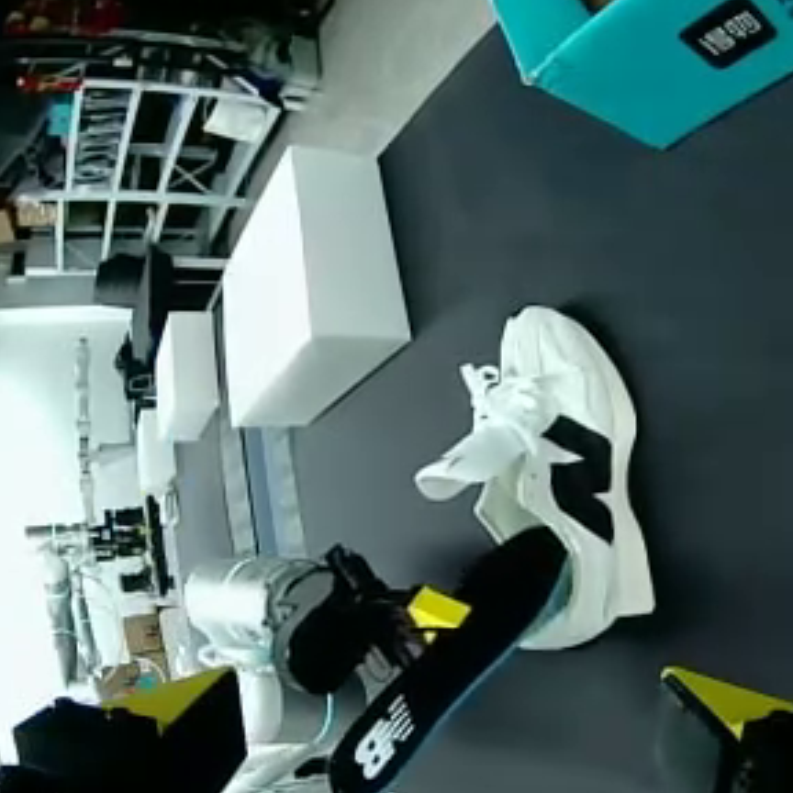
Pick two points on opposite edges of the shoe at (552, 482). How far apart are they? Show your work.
True span ~ 25.8 cm
Edges: (477, 366), (638, 613)
Apparent span = sqrt((638 - 477)**2 + (613 - 366)**2) = 295 px
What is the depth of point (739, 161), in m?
0.353
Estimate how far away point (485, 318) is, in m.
0.607
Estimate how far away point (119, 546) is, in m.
1.800
